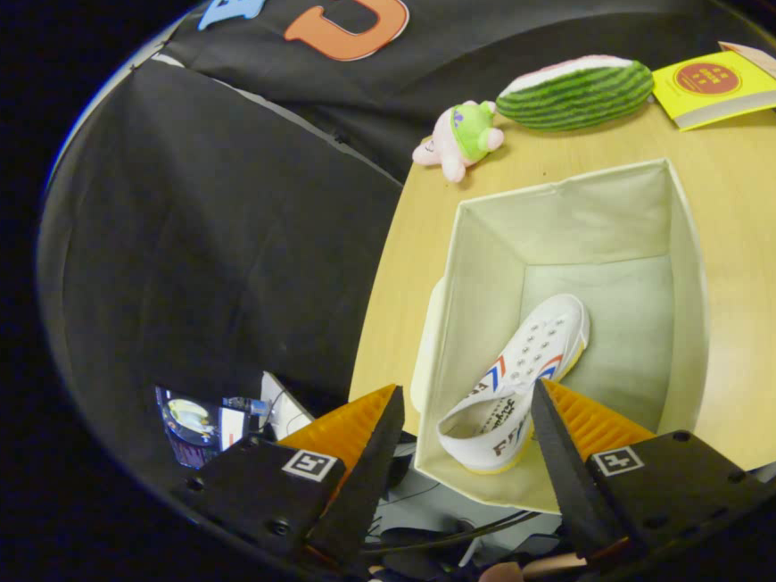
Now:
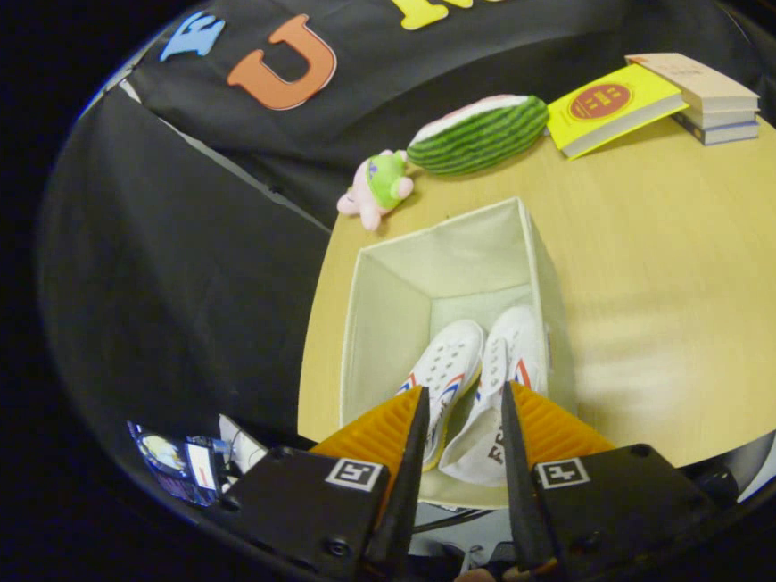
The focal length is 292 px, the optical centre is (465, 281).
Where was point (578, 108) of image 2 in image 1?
[685, 81]
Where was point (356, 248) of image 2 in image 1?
[434, 203]
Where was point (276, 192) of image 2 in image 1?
[342, 142]
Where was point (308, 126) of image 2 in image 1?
[378, 76]
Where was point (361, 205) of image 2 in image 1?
[443, 155]
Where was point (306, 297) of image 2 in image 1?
[371, 252]
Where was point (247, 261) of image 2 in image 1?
[309, 212]
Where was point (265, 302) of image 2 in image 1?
[326, 255]
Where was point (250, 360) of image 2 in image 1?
[303, 314]
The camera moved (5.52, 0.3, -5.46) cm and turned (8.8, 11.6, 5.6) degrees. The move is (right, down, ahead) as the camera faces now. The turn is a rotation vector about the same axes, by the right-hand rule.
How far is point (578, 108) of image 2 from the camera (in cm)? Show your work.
Match in image 1: (685, 81)
Lens distortion: too large to triangulate
Estimated depth ≈ 44.0 cm
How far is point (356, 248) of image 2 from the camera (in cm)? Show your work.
Match in image 1: (434, 203)
Lens distortion: too large to triangulate
Estimated depth ≈ 64.9 cm
